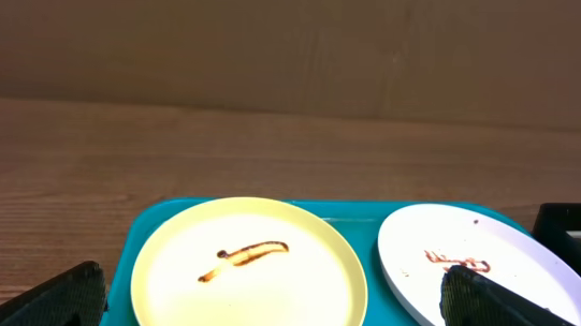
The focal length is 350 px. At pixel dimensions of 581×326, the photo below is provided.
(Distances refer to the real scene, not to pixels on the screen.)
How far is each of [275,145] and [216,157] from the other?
3.72 inches

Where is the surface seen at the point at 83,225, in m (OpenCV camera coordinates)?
(-0.200, 0.061, 0.327)

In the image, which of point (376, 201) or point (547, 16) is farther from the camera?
point (547, 16)

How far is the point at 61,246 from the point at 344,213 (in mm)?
277

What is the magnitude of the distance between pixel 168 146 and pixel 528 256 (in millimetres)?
442

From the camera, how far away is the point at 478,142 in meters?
0.636

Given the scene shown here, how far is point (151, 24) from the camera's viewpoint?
514mm

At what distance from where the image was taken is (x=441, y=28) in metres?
0.588

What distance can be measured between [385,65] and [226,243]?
1.433 ft

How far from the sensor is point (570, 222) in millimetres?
415

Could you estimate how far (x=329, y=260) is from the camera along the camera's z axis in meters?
0.325

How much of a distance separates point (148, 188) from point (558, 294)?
422 millimetres

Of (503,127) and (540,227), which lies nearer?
(540,227)

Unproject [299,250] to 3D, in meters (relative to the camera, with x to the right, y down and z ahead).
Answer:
(0.008, 0.083, 0.333)

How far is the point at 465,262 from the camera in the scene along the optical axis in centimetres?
35.3

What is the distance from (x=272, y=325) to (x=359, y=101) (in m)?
0.464

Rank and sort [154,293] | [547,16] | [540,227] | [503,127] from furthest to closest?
1. [503,127]
2. [547,16]
3. [540,227]
4. [154,293]

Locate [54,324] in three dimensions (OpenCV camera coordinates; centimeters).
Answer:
(-5.1, 3.5, 7.2)

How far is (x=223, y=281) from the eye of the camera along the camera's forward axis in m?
0.291

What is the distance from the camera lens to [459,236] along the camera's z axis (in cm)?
38.2

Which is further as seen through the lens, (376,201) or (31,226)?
(376,201)

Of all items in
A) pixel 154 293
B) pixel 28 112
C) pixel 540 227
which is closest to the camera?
pixel 154 293

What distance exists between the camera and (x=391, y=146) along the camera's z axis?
571 millimetres
